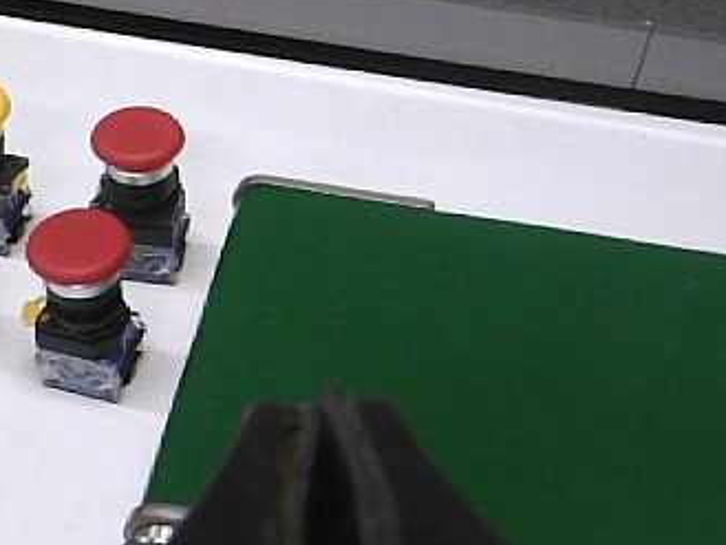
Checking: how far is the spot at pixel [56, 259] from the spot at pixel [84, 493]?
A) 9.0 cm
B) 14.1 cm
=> A)
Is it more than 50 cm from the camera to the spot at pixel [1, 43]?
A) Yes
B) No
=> A)
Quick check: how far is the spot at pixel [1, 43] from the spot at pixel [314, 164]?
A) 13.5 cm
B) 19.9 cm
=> B)
